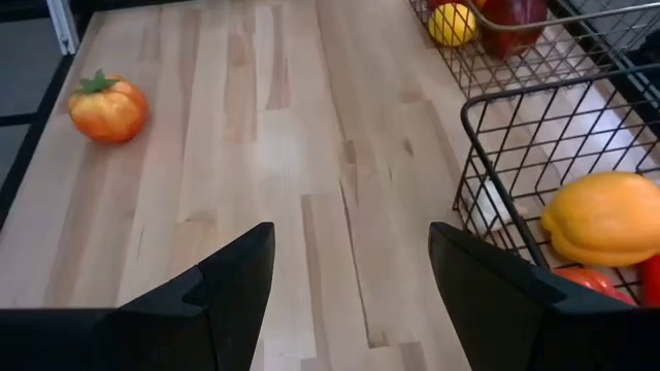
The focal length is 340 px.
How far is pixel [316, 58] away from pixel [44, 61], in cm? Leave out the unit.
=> 41
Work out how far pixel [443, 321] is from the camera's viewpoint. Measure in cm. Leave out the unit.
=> 29
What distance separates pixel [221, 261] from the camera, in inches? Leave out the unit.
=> 3
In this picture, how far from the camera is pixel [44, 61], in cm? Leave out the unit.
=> 50
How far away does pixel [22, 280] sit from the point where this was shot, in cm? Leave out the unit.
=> 32
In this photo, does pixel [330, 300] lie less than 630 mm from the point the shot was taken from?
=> yes
